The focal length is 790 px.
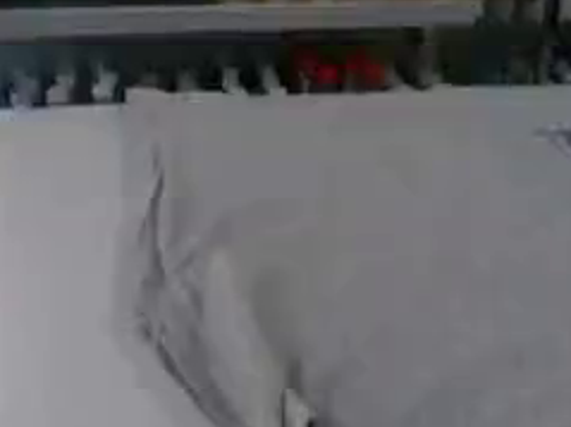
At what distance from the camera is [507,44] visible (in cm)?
132.2

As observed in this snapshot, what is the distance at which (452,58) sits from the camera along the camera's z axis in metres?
1.41

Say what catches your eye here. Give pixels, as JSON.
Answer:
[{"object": "grey cloth", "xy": [529, 261]}]

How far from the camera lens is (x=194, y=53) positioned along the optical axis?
1.34 metres

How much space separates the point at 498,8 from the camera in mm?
1336

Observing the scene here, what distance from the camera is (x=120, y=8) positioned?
1269mm

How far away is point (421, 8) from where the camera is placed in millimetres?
1347

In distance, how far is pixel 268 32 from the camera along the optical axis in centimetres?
135.9
